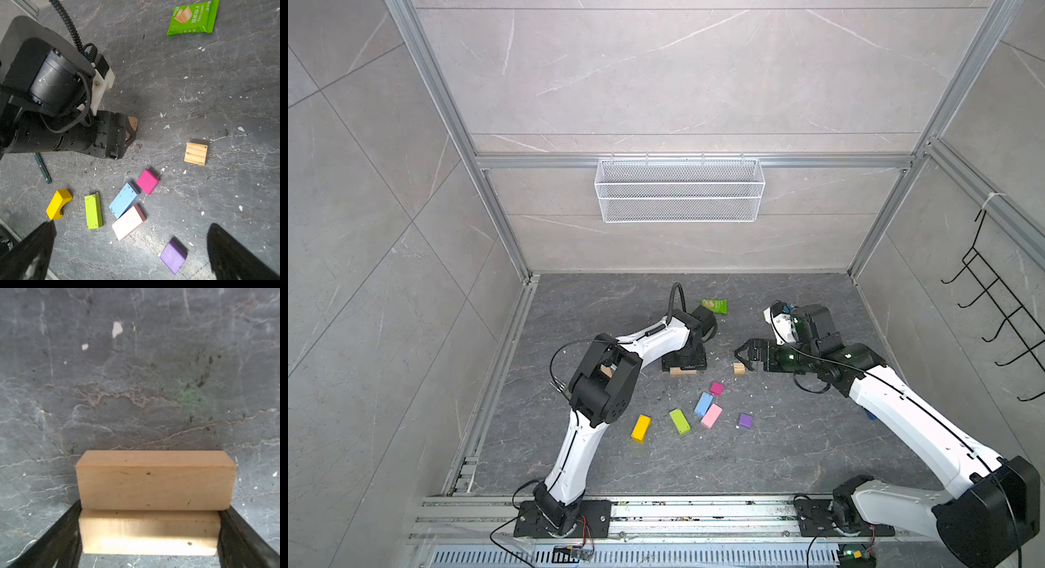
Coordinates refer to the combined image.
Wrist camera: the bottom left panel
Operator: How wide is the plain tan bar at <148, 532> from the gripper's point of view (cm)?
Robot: 2.3 cm
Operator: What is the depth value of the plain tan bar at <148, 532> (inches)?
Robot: 3.2 in
